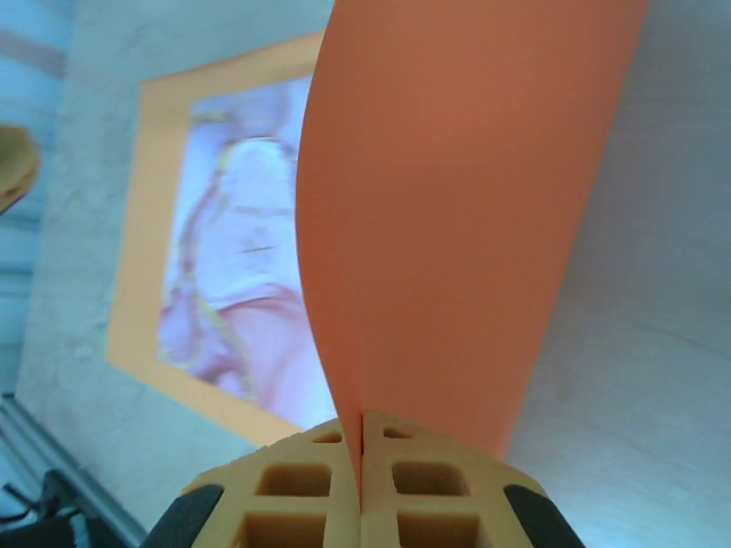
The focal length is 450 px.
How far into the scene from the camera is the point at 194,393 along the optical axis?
1.140 ft

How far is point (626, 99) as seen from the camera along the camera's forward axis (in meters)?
0.182

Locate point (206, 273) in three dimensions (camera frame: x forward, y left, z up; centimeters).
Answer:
(23.4, 8.2, -0.1)

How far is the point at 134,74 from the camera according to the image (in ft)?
1.520

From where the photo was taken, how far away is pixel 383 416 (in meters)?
0.089

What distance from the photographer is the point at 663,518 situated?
16.2 centimetres

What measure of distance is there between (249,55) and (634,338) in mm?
319

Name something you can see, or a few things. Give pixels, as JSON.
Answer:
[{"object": "orange paper", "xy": [456, 216]}]

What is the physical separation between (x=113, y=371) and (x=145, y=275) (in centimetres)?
10.5

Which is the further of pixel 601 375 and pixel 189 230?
pixel 189 230

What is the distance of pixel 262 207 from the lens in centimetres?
21.2

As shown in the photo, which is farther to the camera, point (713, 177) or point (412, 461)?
point (713, 177)

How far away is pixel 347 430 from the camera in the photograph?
8.2cm

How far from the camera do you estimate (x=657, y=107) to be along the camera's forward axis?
6.89 inches

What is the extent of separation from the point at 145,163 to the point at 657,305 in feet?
1.407

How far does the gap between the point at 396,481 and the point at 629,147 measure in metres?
0.170

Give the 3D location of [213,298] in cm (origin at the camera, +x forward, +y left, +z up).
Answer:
(22.9, 7.6, -1.4)

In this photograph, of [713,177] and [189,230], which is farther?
[189,230]
